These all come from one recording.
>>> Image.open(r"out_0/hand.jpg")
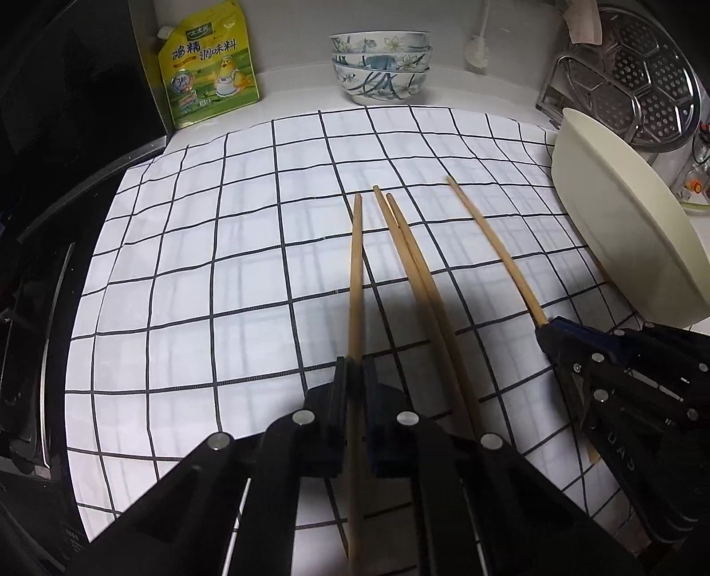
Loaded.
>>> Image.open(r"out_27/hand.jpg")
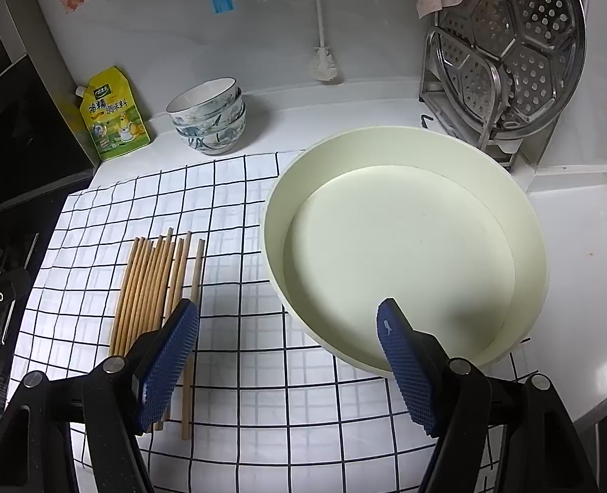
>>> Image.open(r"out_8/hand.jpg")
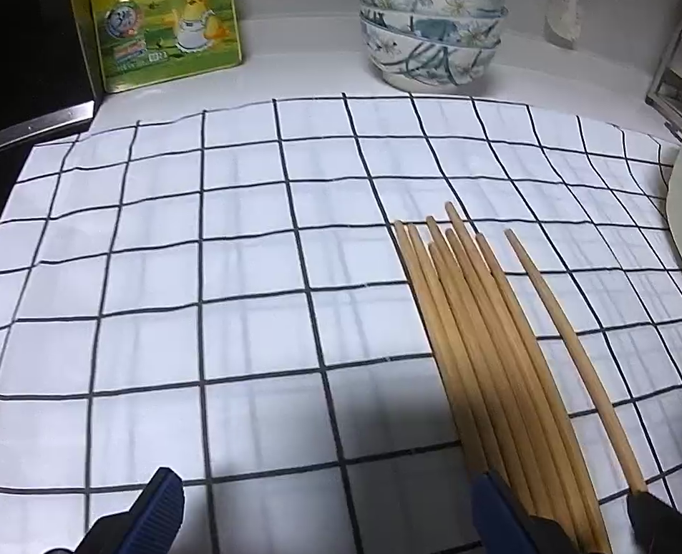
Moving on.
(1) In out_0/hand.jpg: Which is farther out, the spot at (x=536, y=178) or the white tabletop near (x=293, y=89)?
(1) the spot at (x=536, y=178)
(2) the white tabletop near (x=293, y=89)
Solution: (2)
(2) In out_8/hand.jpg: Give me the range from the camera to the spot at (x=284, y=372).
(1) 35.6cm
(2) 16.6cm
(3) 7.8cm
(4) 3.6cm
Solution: (2)
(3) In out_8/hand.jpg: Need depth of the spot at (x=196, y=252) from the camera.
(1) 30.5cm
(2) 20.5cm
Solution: (2)
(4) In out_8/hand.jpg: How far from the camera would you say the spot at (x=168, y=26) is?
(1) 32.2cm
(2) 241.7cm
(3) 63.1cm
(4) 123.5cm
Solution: (1)
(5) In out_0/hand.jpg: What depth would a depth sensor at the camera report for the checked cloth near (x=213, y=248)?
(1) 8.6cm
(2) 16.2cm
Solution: (2)
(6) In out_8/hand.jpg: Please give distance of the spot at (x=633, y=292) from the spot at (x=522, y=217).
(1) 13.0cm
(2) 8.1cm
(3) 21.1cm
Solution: (2)
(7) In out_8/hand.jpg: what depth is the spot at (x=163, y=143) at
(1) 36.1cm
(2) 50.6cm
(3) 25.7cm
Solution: (3)
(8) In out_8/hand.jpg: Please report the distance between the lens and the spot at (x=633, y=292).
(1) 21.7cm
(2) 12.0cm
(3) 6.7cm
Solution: (1)
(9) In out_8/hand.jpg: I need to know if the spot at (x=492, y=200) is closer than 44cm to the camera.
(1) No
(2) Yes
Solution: (2)
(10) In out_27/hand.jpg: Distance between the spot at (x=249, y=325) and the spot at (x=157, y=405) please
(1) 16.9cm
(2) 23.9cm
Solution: (2)
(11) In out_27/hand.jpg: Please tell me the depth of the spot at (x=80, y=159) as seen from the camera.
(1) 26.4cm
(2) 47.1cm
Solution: (2)
